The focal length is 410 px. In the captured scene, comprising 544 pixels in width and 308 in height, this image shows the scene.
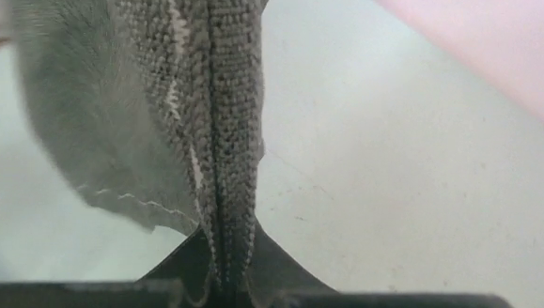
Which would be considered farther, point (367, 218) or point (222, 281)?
point (367, 218)

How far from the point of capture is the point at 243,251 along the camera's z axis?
0.300ft

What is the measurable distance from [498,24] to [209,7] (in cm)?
69.4

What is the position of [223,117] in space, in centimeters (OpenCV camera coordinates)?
(-1.0, -0.7, 8.1)

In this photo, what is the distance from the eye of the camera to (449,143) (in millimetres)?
593

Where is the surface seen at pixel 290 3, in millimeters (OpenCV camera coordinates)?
(28, -238, 647)

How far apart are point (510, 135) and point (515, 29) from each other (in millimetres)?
158

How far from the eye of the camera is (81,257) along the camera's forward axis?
34.9cm

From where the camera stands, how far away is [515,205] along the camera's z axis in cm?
57.0

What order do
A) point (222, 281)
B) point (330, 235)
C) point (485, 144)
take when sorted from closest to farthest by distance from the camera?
1. point (222, 281)
2. point (330, 235)
3. point (485, 144)

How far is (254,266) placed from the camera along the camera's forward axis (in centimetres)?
8.4

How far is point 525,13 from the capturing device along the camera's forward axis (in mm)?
619

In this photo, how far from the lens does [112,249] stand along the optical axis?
1.189 ft

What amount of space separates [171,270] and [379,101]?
546mm

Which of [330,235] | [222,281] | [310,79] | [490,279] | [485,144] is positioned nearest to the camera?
[222,281]

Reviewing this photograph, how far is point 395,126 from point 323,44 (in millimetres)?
161

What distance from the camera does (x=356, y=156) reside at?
20.56 inches

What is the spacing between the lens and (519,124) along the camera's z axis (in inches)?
26.34

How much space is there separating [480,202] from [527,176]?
11.4 centimetres

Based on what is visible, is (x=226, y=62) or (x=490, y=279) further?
(x=490, y=279)

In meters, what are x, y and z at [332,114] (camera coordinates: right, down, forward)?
(0.078, -0.053, 0.547)

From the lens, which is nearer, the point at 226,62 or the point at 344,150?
the point at 226,62
